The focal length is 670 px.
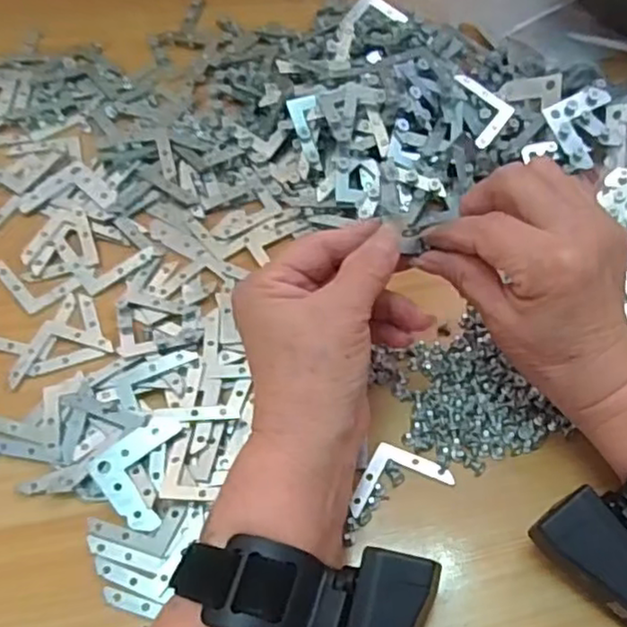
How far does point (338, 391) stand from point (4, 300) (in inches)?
9.11

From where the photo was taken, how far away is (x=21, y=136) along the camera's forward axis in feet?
1.625

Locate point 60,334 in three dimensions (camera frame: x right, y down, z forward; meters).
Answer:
(-0.131, 0.016, 0.402)

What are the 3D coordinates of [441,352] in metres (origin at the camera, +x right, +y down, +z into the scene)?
(0.071, 0.022, 0.360)

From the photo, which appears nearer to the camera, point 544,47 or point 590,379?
point 590,379

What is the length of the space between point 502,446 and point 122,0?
43.7 centimetres

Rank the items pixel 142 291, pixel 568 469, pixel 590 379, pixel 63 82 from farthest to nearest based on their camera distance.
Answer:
pixel 63 82
pixel 142 291
pixel 568 469
pixel 590 379

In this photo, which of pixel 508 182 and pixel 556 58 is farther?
pixel 556 58

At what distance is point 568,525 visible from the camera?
0.866 feet

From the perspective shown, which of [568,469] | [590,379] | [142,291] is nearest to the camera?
[590,379]

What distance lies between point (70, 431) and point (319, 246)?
0.526 ft

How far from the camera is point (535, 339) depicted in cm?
27.5

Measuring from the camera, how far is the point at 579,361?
0.886 ft

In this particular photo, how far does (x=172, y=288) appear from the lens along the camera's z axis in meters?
0.407

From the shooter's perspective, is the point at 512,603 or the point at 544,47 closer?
the point at 512,603

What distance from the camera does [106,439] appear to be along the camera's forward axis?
0.354 m

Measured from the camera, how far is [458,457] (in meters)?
0.324

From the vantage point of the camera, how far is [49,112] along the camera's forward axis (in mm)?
505

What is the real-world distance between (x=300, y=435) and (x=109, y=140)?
10.96 inches

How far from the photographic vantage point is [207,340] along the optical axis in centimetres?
37.9

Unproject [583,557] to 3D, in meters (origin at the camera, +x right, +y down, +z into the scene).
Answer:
(0.116, 0.105, 0.258)

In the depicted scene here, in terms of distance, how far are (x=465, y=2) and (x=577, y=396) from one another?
0.348m

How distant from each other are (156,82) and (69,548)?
1.034 ft
